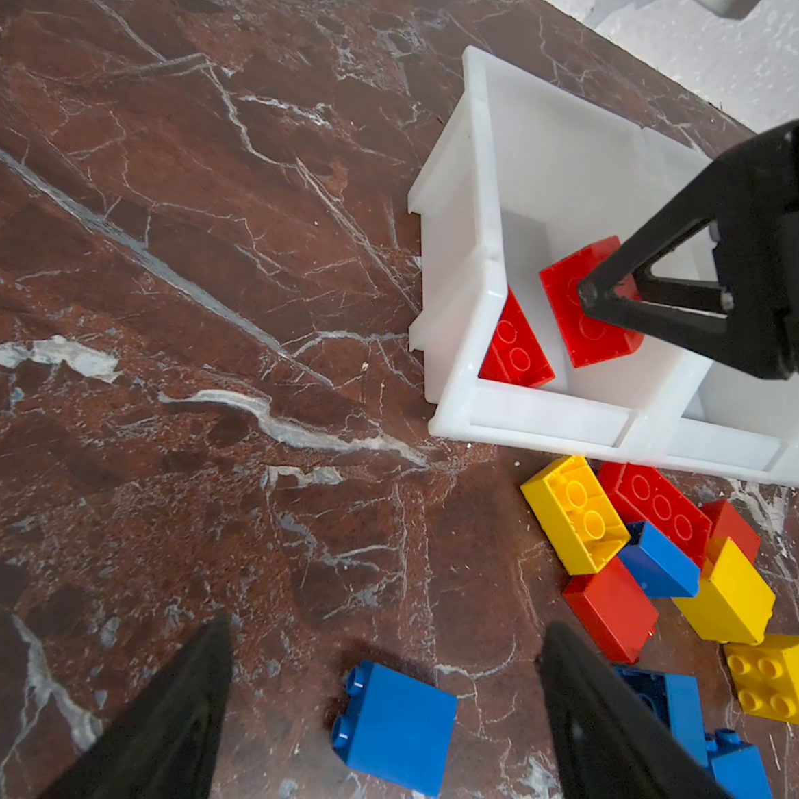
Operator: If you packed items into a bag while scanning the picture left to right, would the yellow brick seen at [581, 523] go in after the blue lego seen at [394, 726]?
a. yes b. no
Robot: a
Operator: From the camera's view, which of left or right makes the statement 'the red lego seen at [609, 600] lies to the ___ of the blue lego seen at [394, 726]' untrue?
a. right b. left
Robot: b
